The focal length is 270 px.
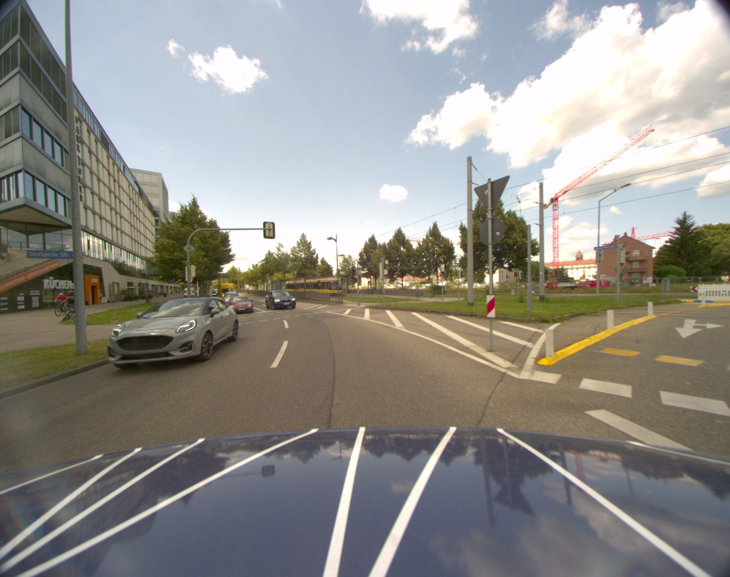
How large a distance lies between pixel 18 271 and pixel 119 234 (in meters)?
30.3

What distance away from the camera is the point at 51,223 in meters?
31.3

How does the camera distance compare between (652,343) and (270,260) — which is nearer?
(652,343)

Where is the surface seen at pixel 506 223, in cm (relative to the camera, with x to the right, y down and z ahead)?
(1823, -834, 3494)

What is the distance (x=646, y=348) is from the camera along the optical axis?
5.97 metres

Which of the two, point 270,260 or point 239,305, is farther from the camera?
point 270,260

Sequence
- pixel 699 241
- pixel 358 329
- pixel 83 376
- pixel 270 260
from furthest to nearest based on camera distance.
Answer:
pixel 699 241
pixel 270 260
pixel 358 329
pixel 83 376

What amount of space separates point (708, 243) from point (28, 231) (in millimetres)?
146125

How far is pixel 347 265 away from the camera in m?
48.3

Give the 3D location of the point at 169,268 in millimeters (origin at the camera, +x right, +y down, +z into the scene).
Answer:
(-19278, -1995, 26263)

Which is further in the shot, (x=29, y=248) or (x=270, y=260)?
(x=270, y=260)

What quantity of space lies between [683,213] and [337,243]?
313 feet

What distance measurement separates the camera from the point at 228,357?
706 centimetres

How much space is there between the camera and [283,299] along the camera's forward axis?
21474 millimetres

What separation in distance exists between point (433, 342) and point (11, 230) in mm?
48389

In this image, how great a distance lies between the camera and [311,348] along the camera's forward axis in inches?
300

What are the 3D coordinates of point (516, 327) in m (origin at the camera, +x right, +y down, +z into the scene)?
(5.25, 1.35, 9.35)

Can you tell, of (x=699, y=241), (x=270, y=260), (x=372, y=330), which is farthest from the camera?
(x=699, y=241)

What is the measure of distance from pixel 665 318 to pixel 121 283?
224ft

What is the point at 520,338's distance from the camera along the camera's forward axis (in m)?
7.55

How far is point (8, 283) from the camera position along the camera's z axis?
22.1m

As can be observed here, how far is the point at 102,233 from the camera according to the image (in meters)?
41.5

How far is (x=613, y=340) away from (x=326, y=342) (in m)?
7.66
